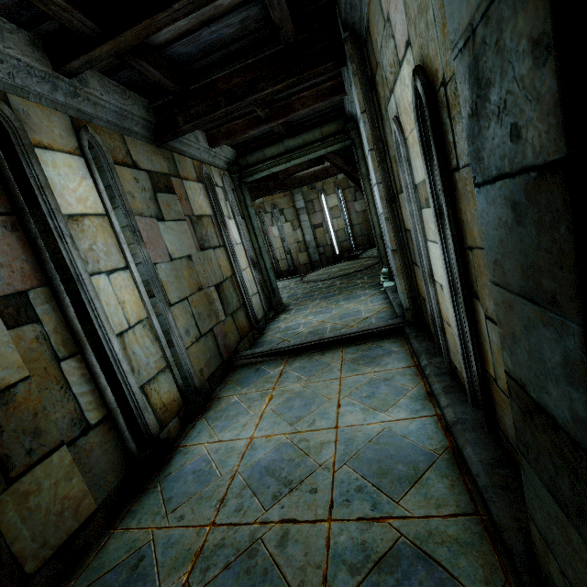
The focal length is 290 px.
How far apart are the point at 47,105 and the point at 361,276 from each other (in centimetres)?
819

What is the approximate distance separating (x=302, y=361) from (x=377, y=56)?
12.8 feet

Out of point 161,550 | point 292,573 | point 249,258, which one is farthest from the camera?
point 249,258

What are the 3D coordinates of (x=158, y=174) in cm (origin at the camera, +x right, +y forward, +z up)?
(-205, 446, 180)

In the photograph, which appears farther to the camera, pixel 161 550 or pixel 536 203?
pixel 161 550

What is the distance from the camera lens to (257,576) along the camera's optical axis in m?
1.82

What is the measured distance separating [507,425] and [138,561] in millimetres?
2749

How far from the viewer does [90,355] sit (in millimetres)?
2711

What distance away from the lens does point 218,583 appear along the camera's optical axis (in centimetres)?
184

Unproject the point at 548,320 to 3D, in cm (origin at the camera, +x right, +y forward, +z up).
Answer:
(67, 77, -7)

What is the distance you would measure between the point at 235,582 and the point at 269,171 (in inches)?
299

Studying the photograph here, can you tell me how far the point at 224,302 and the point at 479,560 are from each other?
15.5ft

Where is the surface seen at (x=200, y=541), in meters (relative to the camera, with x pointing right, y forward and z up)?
(-0.68, 2.16, -1.82)

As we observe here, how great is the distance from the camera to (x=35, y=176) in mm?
2639

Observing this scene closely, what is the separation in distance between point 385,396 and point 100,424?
281 cm

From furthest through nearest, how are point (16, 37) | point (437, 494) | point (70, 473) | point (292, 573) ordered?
point (16, 37), point (70, 473), point (437, 494), point (292, 573)

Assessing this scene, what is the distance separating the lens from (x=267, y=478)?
2549 mm

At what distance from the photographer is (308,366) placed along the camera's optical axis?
14.4ft

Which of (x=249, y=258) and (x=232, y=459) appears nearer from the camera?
(x=232, y=459)

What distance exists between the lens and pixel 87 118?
3.40m

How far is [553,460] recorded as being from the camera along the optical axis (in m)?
0.93

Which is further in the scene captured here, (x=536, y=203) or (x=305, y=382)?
(x=305, y=382)

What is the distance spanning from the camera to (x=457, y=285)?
2188 millimetres
